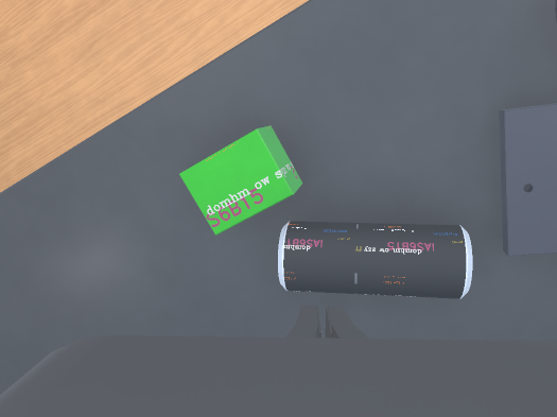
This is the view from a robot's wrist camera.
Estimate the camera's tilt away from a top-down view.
about 18°
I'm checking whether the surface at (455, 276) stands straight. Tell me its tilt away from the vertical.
about 88°
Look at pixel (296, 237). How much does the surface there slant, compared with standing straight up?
about 39°
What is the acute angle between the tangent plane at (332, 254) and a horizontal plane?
about 25°
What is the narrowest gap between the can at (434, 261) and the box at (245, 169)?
about 0.7in
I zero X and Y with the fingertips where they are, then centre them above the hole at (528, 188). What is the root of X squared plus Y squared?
about 5.2in
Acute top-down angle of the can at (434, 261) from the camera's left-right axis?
about 2°
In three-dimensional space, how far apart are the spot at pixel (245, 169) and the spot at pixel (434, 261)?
about 5.7in
